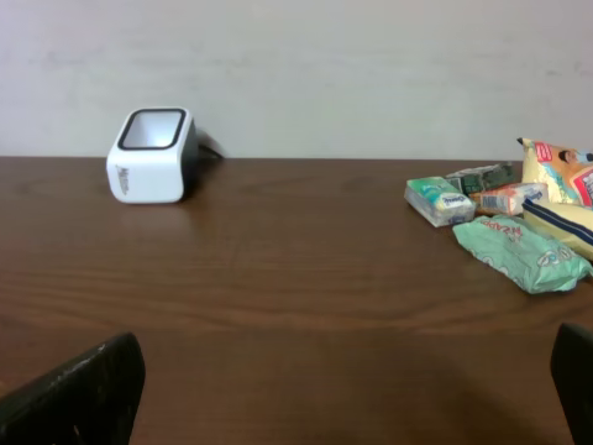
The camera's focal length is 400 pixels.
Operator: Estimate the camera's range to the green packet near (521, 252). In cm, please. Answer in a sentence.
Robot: The green packet near (521, 252) is at a depth of 35.5cm.
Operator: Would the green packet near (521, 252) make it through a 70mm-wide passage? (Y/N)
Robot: Y
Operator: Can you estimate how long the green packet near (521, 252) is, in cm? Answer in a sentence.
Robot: From one end to the other, the green packet near (521, 252) is roughly 10.4cm.
